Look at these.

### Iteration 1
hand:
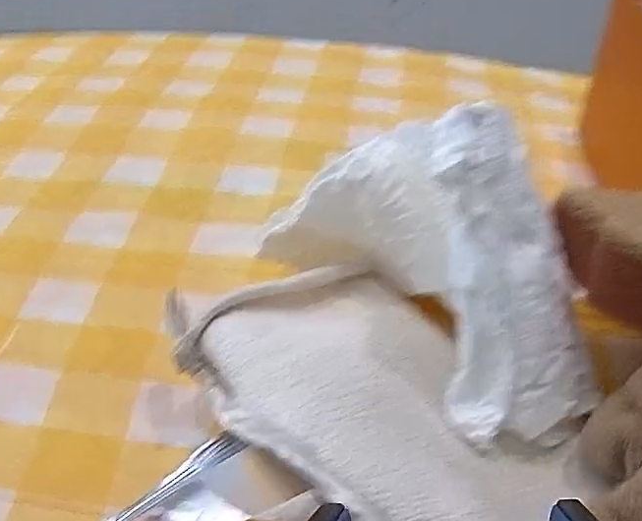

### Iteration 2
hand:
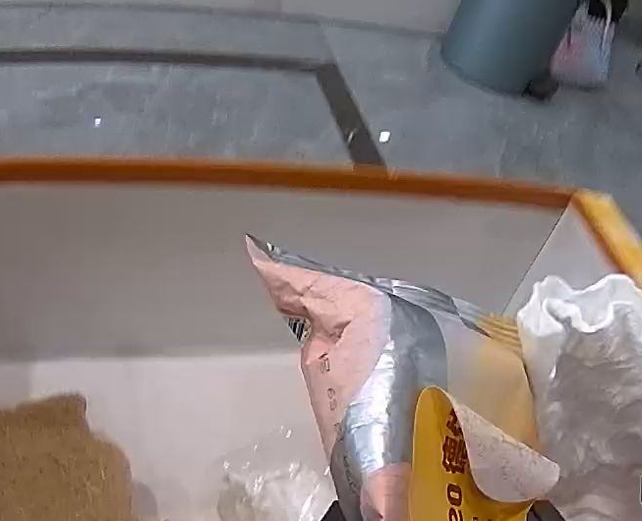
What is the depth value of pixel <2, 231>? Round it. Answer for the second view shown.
27cm.
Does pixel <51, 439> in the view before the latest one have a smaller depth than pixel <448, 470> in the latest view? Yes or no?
No.
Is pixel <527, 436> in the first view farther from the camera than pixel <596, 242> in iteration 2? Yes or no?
No.
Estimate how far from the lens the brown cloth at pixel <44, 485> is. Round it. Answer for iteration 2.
25cm.
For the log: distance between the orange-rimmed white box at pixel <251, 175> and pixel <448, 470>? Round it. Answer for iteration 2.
19cm.
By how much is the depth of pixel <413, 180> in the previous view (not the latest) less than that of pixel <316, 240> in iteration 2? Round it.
8cm.
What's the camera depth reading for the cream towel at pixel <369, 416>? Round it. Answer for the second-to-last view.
21cm.
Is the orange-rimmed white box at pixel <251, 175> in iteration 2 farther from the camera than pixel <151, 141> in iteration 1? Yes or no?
No.
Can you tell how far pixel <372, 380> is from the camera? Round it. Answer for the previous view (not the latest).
23cm.
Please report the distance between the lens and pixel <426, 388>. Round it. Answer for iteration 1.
25cm.
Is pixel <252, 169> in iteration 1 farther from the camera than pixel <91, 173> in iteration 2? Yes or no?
Yes.
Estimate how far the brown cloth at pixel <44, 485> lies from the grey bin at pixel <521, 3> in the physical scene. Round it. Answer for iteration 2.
151cm.
